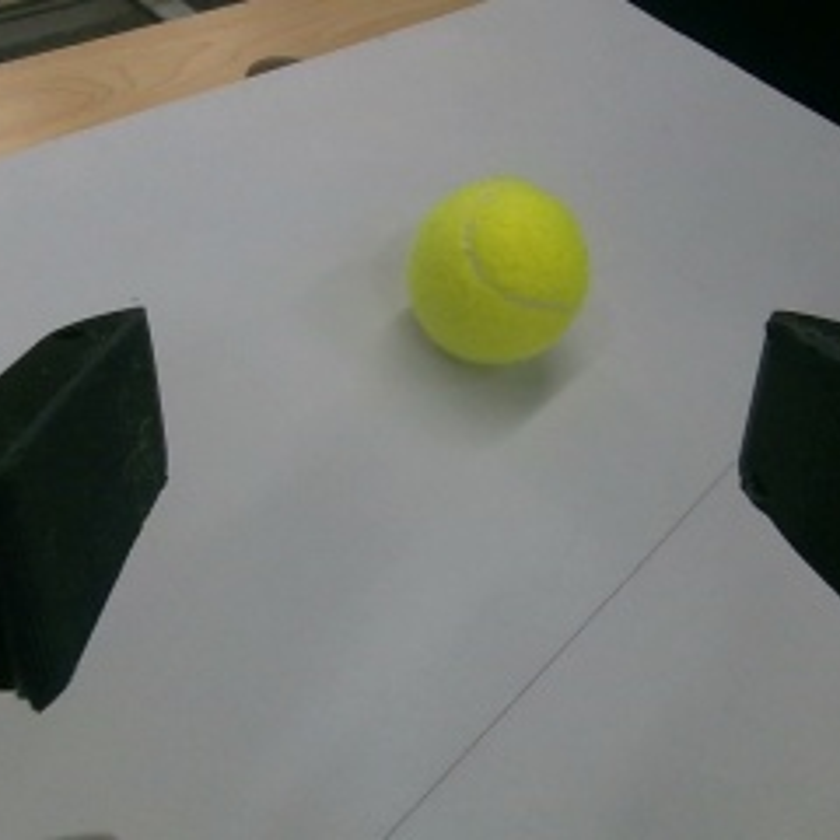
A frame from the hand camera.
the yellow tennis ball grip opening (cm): 6.1
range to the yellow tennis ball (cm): 25.1
